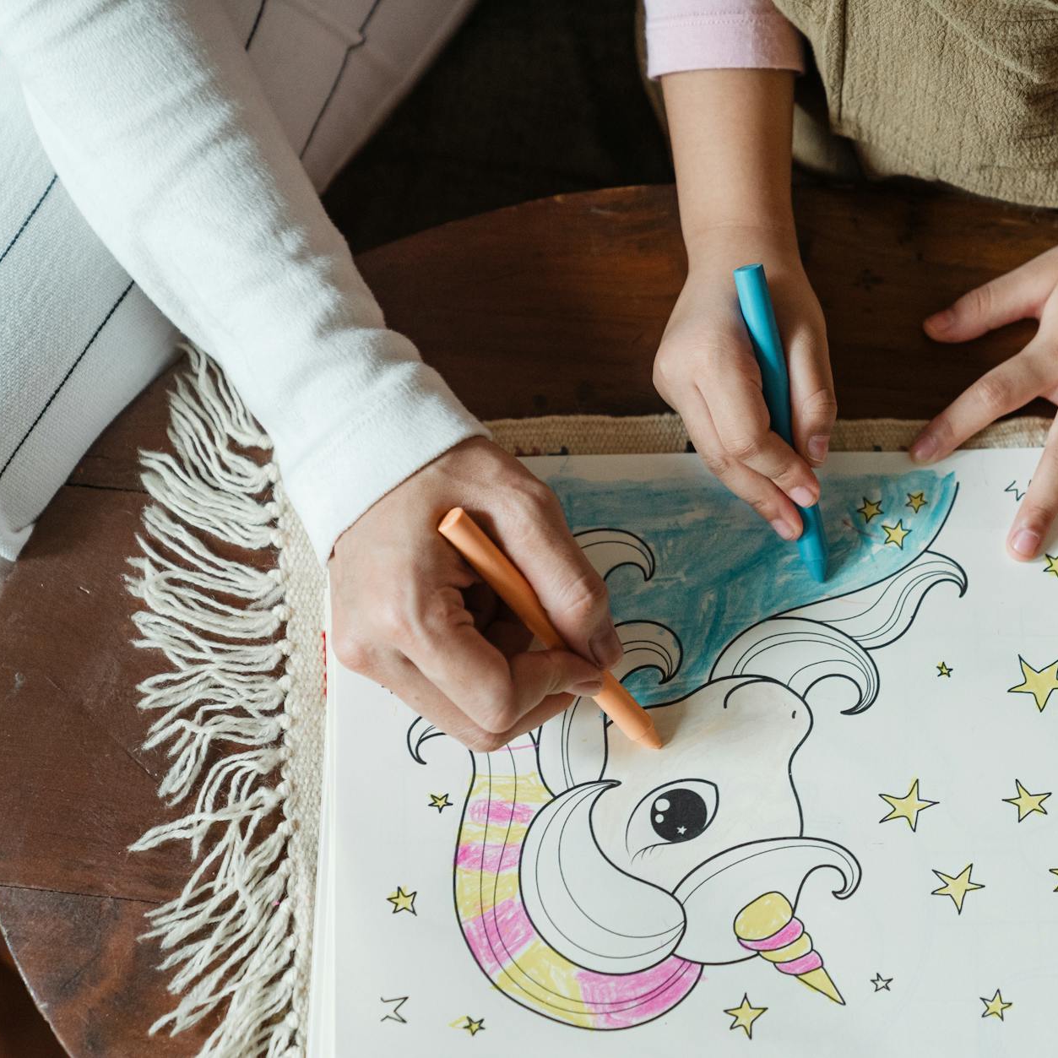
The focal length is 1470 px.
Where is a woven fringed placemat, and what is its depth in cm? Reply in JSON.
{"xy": [280, 712], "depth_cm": 46.9}
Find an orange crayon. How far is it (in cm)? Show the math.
Location: (538, 618)
Edge pixels: (446, 517), (655, 749)
Apparent size = sqrt((655 - 446)**2 + (749 - 517)**2) = 312 px
True size ~ 9.3 cm
Distance = focal length * true size / apparent size = 1470 * 9.3 / 312 = 43.8 cm
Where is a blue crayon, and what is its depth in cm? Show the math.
Location: (778, 396)
Edge pixels: (746, 266), (822, 580)
Apparent size = sqrt((822 - 746)**2 + (580 - 266)**2) = 323 px
True size ~ 10.4 cm
Distance = focal length * true size / apparent size = 1470 * 10.4 / 323 = 47.3 cm
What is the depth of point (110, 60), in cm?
45.4
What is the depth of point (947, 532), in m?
0.491
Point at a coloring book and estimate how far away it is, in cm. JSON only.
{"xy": [827, 798], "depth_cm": 45.9}
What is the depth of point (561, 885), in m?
0.449
